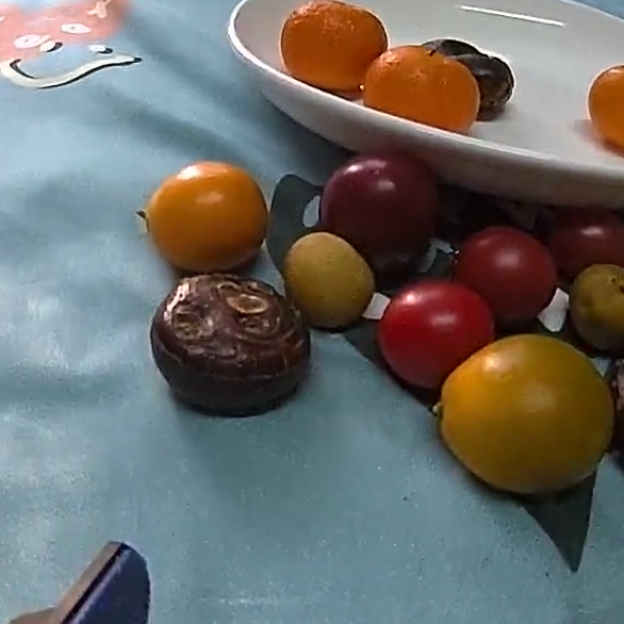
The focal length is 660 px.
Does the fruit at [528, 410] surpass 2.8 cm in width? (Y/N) Y
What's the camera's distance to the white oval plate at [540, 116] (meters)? 0.286 m
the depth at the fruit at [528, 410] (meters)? 0.145 m
